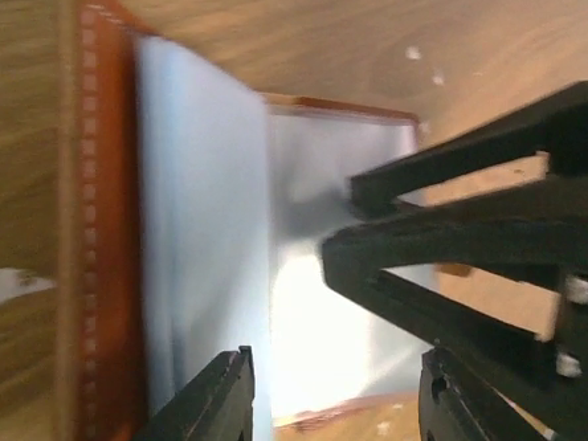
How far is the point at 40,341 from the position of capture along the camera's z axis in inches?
4.50

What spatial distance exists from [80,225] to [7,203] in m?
0.01

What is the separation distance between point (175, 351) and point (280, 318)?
2.34 inches

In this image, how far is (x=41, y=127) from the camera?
113 millimetres

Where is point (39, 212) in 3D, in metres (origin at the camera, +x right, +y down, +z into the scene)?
(-0.054, -0.002, 0.113)

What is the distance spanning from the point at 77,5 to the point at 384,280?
3.85 inches

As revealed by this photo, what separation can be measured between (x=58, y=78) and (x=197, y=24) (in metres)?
0.04

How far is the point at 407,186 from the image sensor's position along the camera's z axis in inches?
6.27

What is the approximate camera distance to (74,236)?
0.12 metres

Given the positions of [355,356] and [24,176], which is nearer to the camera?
[24,176]

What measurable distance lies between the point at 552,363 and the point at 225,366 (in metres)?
0.08

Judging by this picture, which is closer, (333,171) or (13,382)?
(13,382)

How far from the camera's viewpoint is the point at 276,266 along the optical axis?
16.1cm

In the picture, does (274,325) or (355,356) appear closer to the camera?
(274,325)

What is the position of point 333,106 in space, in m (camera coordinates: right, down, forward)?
(0.014, -0.040, 0.178)

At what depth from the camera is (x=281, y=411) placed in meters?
0.17

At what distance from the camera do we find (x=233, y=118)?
128 millimetres

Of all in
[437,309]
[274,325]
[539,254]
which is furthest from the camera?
[274,325]

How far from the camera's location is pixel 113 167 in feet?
0.36

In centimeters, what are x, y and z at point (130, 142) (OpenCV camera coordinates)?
(-3.4, -1.7, 11.2)

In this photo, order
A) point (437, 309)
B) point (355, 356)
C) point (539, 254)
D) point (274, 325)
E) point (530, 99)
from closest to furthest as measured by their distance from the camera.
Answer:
point (539, 254) → point (437, 309) → point (274, 325) → point (355, 356) → point (530, 99)

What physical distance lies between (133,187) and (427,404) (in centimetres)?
7.3

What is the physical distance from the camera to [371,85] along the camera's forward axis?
19.4 centimetres
